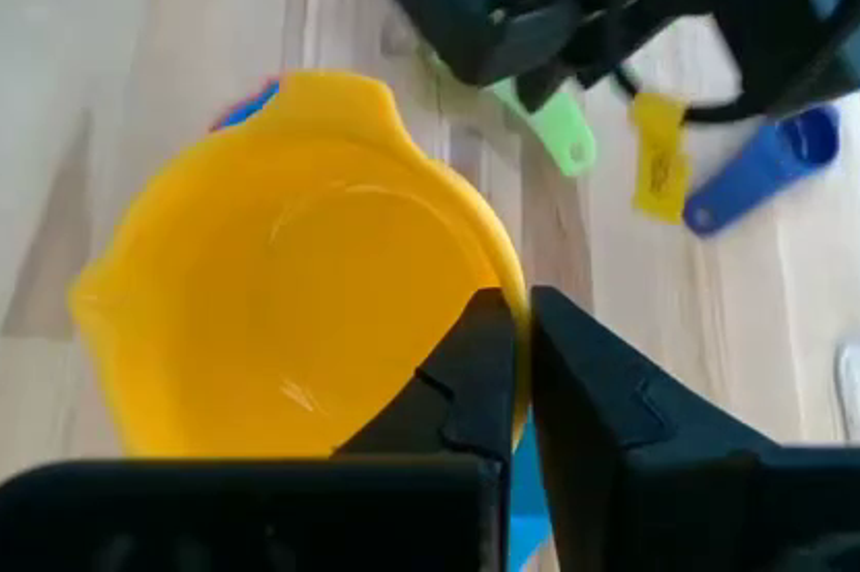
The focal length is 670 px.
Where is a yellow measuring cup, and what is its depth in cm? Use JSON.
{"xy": [309, 244], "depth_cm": 12.6}
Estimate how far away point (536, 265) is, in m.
0.390
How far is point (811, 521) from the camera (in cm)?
3.5
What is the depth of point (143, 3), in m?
0.371
